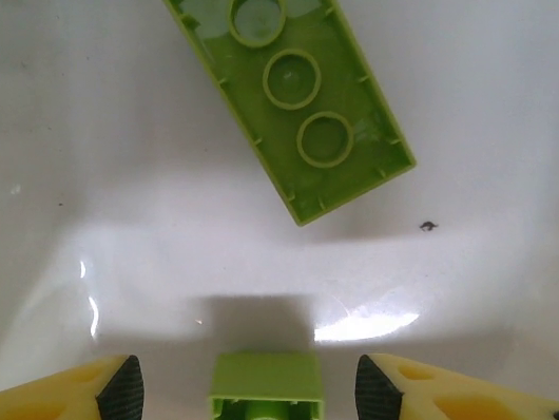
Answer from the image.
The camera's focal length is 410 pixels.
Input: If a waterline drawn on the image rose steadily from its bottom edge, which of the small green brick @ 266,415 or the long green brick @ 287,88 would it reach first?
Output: the small green brick
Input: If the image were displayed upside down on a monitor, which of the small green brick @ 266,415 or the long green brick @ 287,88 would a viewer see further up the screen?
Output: the small green brick
